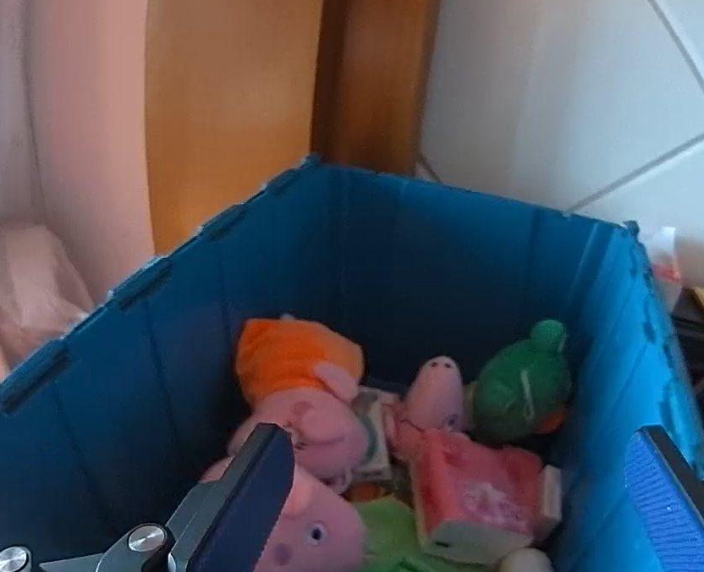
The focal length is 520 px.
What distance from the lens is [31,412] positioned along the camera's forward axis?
0.880 feet

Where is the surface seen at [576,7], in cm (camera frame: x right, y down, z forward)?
(28.4, -38.1, 58.4)

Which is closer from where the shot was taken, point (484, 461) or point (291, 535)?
point (291, 535)

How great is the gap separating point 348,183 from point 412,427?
1.016 feet

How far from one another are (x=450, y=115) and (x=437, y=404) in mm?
434

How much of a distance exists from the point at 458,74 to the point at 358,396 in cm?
46.7

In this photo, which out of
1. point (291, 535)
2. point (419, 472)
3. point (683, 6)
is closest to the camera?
point (291, 535)

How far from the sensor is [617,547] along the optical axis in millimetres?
278

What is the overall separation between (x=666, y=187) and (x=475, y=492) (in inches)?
20.60

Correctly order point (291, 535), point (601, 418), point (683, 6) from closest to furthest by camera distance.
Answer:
point (291, 535), point (601, 418), point (683, 6)

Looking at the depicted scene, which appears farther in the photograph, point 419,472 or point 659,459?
point 419,472

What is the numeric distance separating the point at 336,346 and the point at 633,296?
11.29 inches

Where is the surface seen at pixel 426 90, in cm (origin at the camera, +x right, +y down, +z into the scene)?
(10.1, -28.5, 71.8)

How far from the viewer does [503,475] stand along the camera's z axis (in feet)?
1.468

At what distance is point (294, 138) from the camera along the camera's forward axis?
2.187ft

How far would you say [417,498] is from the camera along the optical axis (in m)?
0.433

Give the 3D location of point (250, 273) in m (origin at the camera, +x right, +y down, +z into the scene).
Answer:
(-0.101, -0.012, 0.509)

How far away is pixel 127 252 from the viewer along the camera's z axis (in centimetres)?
114.3

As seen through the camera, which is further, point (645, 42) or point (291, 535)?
point (645, 42)

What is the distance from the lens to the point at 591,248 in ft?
1.865

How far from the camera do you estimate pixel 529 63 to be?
2.118 ft

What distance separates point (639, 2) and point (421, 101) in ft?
1.086

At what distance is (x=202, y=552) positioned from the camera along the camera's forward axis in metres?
0.078
